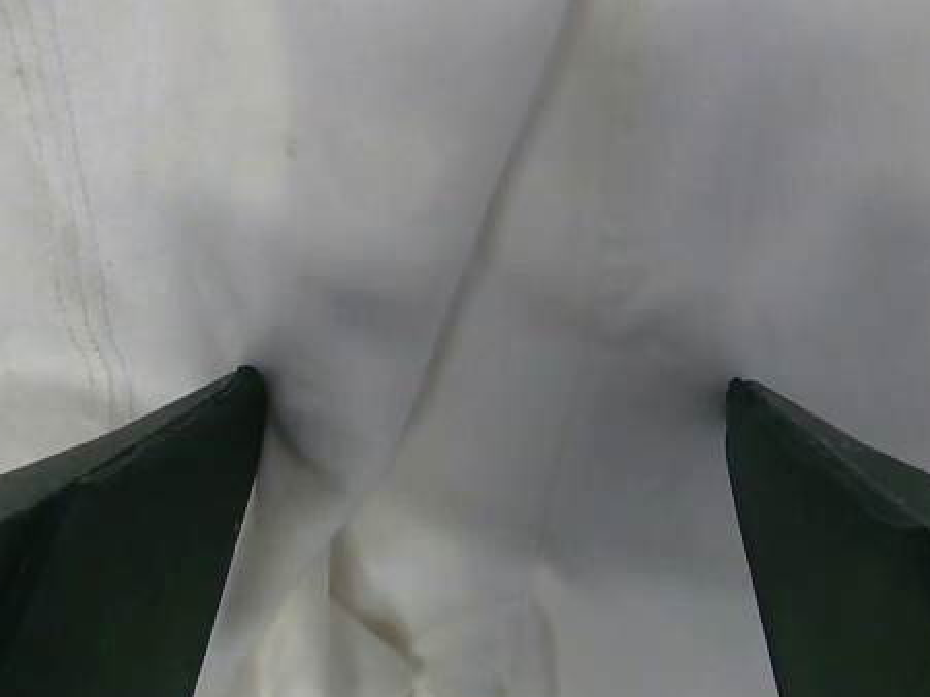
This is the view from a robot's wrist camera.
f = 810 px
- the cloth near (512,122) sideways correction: right: 0.3 cm
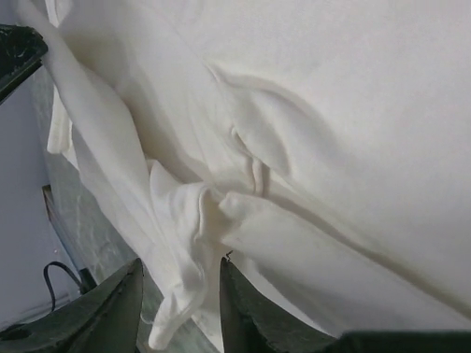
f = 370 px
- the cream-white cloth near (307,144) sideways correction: right: 3.9 cm
